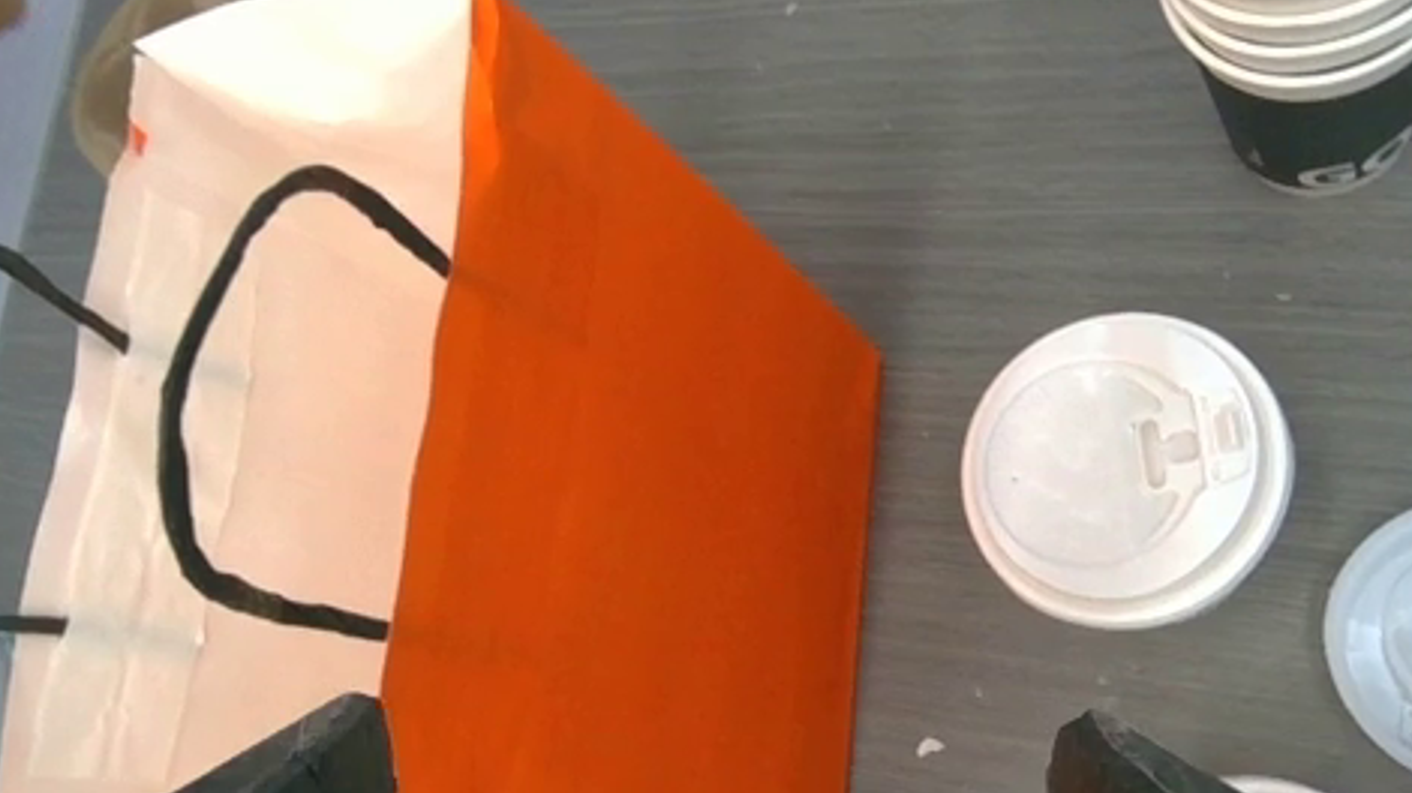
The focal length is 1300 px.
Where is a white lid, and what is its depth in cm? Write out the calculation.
Pixel: (1128, 443)
Endpoints: (962, 470), (1290, 470)
Size in the image = 1290 - 962 = 328 px
Real size ≈ 8.8 cm
Distance from the camera = focal length * real size / size in the image = 1300 * 8.8 / 328 = 34.9 cm
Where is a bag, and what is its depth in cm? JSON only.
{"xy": [473, 431], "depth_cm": 27.9}
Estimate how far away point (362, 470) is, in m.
0.348
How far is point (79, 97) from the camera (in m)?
0.634
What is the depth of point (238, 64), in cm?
32.8
